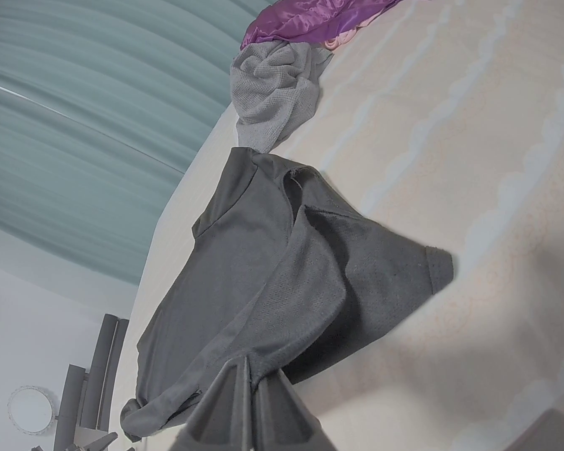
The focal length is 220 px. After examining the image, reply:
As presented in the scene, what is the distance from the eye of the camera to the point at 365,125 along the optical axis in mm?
197

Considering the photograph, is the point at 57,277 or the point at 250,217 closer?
the point at 250,217

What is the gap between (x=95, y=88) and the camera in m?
1.00

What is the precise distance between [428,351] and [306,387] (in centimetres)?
8.0

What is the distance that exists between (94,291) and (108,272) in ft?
0.96

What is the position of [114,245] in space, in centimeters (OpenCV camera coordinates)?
(-170.4, 17.1, 180.7)

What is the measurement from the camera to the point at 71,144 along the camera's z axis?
1134 millimetres

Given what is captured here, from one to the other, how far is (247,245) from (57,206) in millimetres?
2275

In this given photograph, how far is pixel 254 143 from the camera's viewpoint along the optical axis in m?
0.33

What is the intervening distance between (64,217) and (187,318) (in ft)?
7.25

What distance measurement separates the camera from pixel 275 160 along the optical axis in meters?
0.25

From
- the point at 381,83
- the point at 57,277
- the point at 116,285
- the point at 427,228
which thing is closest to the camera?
the point at 427,228

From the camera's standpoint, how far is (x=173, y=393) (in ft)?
0.67

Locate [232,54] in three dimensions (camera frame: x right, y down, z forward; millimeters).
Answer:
(-269, -1098, 1171)

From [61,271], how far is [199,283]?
8.562ft

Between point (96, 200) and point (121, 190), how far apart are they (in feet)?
0.95

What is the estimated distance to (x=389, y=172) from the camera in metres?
0.16

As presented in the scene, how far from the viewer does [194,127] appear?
4.567ft

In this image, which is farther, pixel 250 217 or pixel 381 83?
pixel 250 217

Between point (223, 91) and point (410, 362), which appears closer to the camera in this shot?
point (410, 362)

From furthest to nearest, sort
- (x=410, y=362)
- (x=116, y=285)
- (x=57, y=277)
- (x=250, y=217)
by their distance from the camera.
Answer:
(x=116, y=285) → (x=57, y=277) → (x=250, y=217) → (x=410, y=362)

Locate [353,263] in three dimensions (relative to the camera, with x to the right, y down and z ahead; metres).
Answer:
(0.046, 0.023, 0.136)

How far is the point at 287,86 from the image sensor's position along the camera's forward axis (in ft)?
0.95
